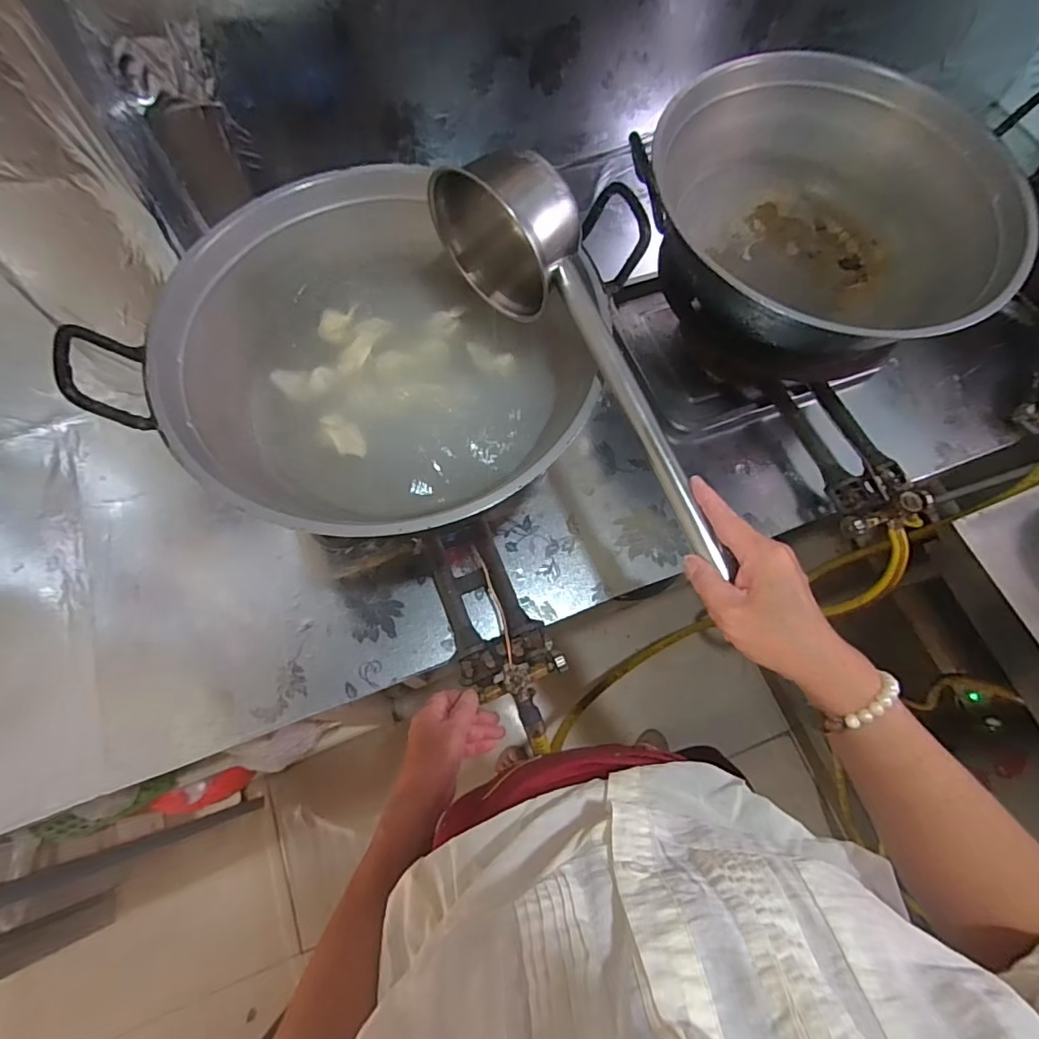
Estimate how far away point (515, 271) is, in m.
0.407
